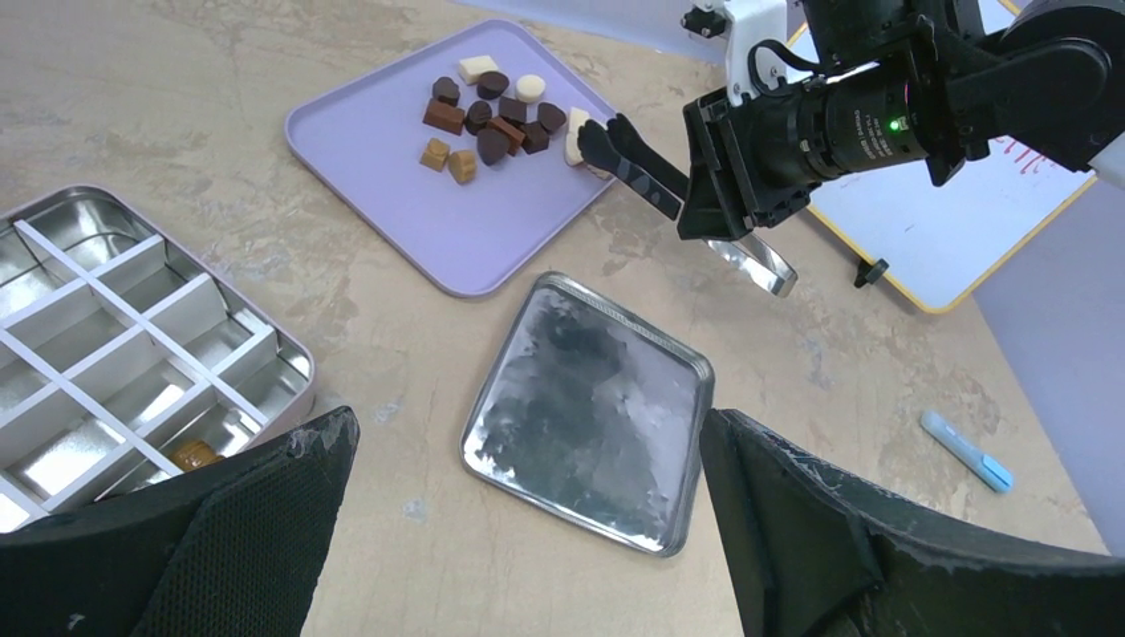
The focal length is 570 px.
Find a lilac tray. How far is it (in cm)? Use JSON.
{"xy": [386, 174], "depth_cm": 47.8}
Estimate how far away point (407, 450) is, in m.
0.390
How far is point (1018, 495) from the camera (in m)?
0.628
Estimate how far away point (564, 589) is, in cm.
39.1
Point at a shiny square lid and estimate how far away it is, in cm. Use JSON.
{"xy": [585, 413], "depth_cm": 45.1}
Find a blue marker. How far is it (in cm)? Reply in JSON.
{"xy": [966, 450], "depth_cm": 60.6}
